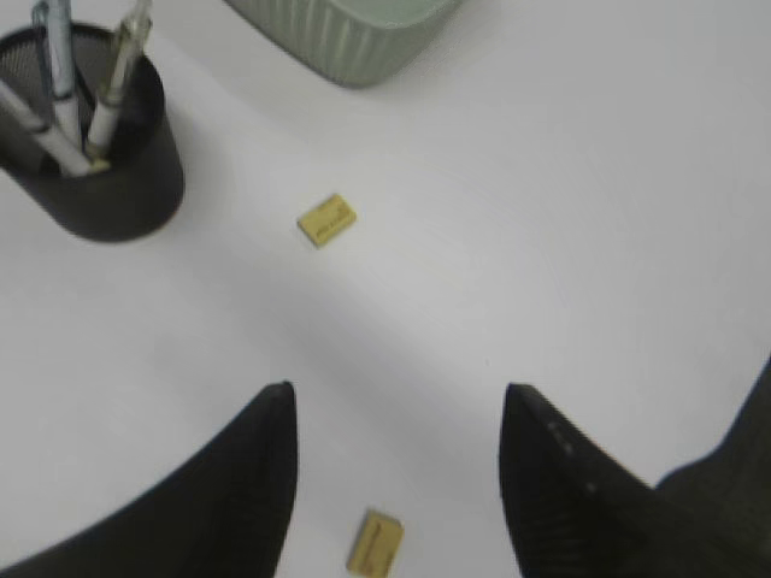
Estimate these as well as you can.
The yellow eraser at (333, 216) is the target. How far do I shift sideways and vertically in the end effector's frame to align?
Left by 3.7 cm; down by 2.9 cm

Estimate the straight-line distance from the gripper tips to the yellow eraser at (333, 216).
Around 26.0 cm

